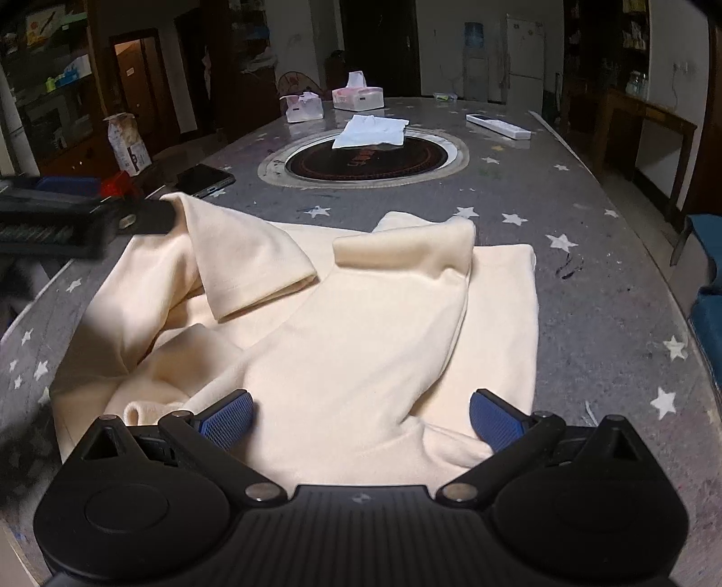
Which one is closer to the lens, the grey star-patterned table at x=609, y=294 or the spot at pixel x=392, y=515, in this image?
the spot at pixel x=392, y=515

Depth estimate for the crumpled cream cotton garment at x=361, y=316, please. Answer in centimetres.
20.0 cm

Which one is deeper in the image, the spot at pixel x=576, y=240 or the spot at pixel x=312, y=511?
the spot at pixel x=576, y=240

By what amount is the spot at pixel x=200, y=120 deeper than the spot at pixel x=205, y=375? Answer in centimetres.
361.9 cm

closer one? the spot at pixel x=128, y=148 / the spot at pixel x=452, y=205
the spot at pixel x=452, y=205

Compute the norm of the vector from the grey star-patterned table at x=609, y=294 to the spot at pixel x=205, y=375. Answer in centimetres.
28.1 cm

